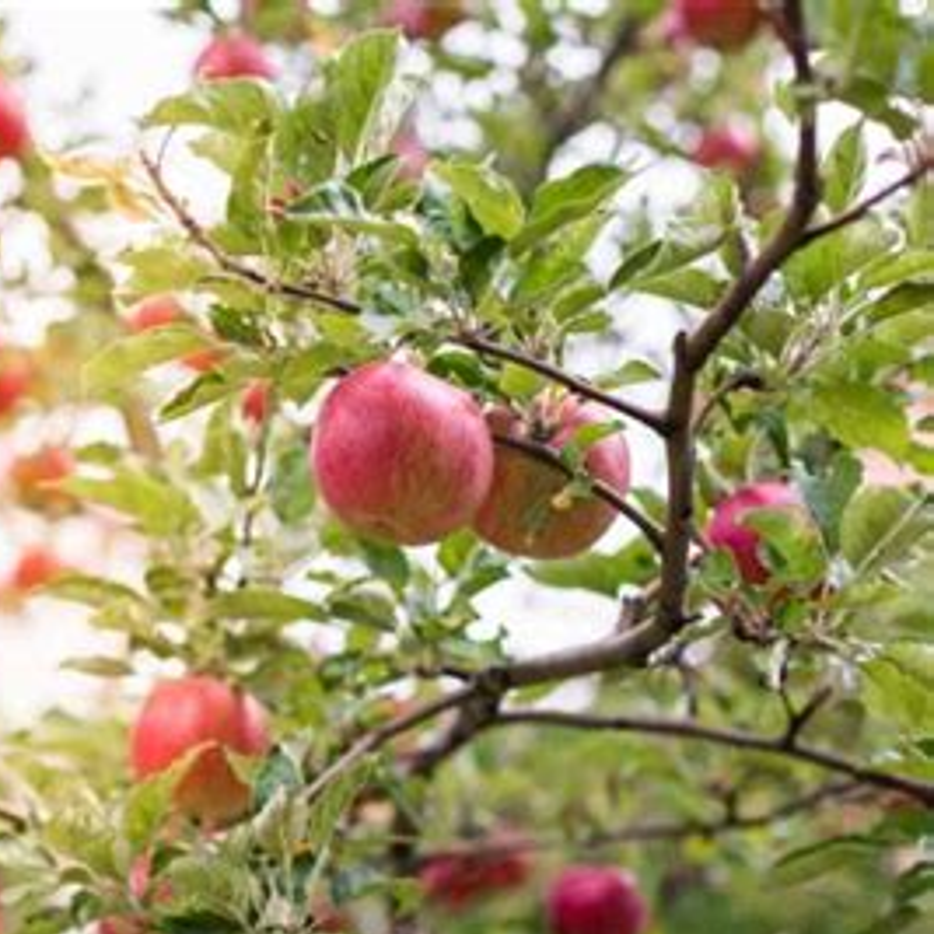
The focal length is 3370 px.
**Tell me if the ripe red apple seen at (400, 453) is wider than 5 cm.
a: No b: Yes**
b

**Checking: how far is the ripe red apple seen at (400, 453) from my camera right now?
a: 255 cm b: 131 cm**
b

